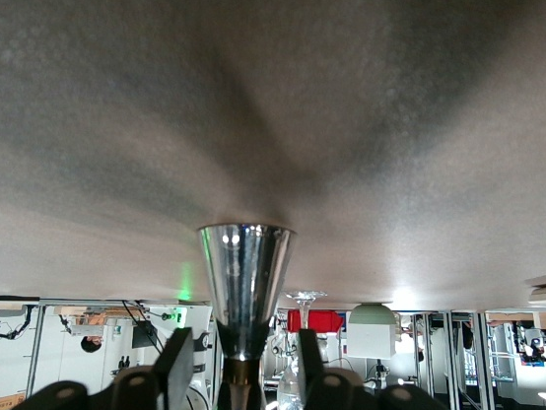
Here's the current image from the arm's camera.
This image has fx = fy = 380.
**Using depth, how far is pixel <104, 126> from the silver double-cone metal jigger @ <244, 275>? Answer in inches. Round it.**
3 inches.

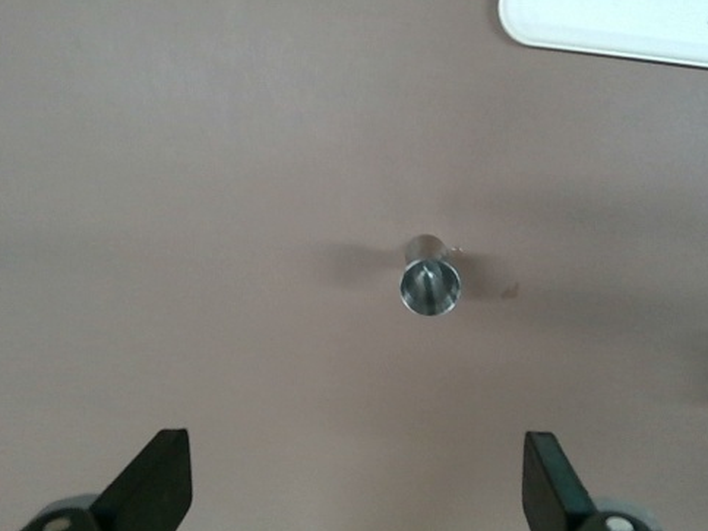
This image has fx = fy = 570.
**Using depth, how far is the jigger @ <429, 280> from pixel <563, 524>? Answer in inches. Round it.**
13 inches.

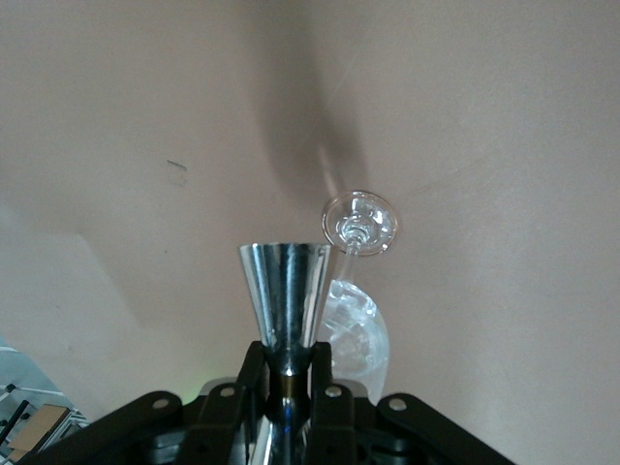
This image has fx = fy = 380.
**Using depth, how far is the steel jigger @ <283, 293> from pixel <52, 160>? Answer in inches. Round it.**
15 inches.

